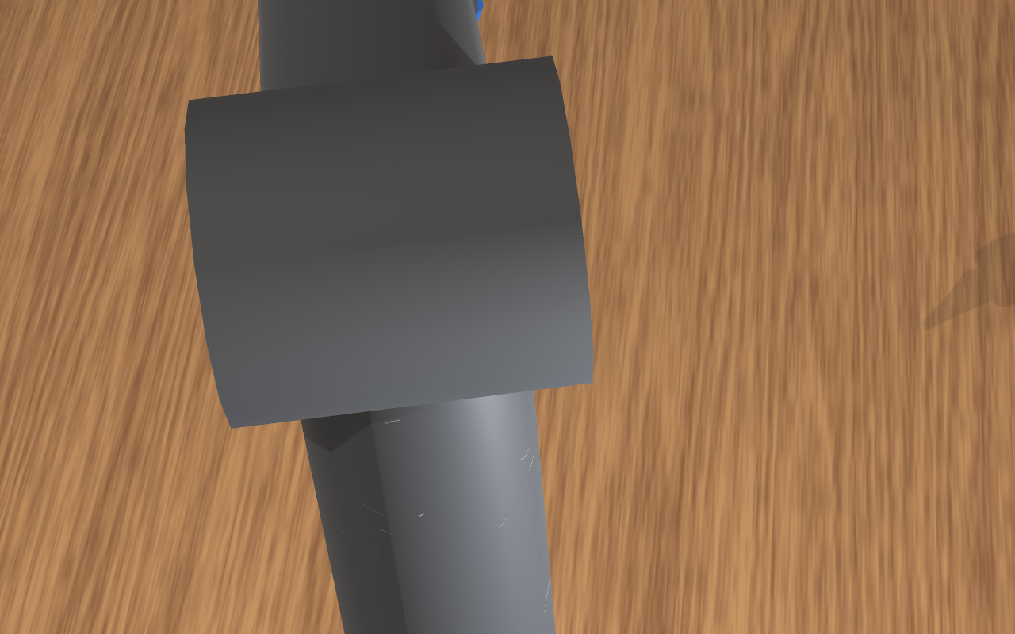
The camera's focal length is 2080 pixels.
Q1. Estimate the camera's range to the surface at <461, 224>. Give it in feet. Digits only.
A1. 2.0

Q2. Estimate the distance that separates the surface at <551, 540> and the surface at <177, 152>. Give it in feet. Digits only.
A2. 2.0

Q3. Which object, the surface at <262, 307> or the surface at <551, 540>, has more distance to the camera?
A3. surface at <551, 540>

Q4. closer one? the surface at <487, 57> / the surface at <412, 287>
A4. surface at <412, 287>

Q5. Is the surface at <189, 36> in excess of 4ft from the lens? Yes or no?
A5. yes

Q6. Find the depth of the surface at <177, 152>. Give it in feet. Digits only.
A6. 7.2

